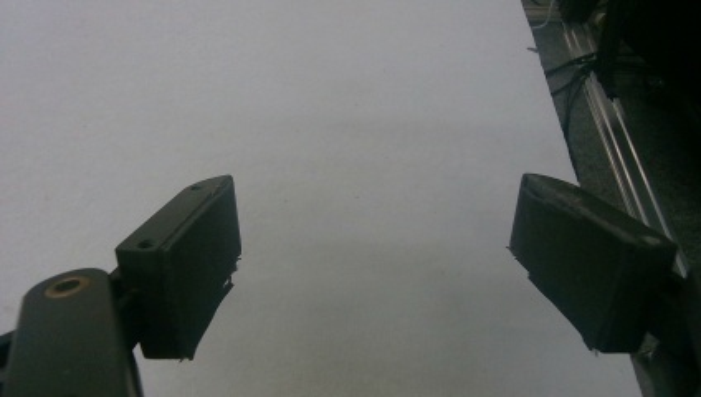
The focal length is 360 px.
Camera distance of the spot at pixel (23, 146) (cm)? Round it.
19
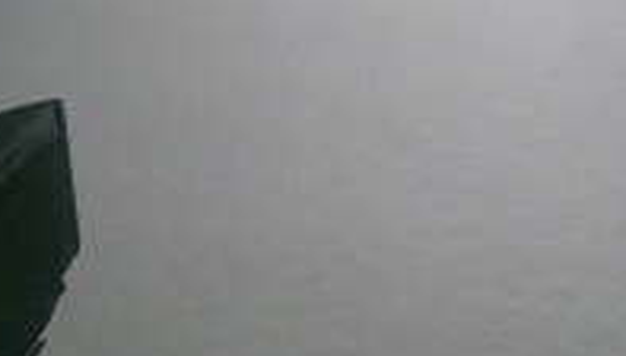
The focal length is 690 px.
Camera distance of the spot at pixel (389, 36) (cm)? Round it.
15
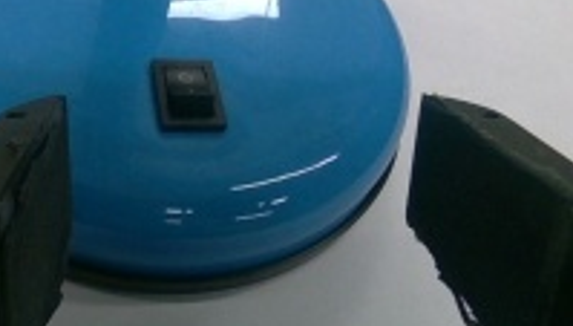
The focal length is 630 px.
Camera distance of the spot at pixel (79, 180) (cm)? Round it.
13
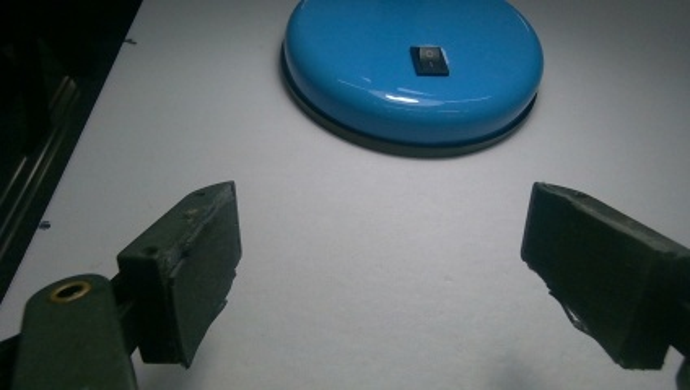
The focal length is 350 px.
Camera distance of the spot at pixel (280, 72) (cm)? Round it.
20
